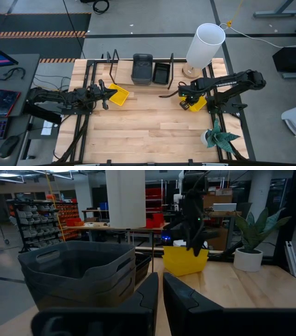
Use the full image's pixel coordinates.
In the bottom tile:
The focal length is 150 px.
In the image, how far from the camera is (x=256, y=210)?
150.36 inches

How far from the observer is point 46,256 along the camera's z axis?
1.182ft

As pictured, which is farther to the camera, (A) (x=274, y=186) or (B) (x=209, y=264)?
(A) (x=274, y=186)

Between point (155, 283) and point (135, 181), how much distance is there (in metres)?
0.603

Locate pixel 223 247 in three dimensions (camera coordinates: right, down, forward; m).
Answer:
(1.326, -0.120, 2.671)

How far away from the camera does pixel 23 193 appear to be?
4.060 m

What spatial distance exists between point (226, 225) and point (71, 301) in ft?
10.455

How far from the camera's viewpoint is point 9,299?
172.0 cm

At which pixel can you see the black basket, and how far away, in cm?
[142,264], 44.1 cm

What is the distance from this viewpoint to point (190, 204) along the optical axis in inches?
17.30

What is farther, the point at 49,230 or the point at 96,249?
the point at 49,230

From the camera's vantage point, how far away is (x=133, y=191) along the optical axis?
0.605 metres

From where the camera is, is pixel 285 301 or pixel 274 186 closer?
pixel 285 301

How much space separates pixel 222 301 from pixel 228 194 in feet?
8.800

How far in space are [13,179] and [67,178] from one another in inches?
51.09

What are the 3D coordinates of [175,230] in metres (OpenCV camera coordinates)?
(0.090, -0.080, 0.505)

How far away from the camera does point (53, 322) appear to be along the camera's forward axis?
3.3cm

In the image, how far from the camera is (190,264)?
0.591 m
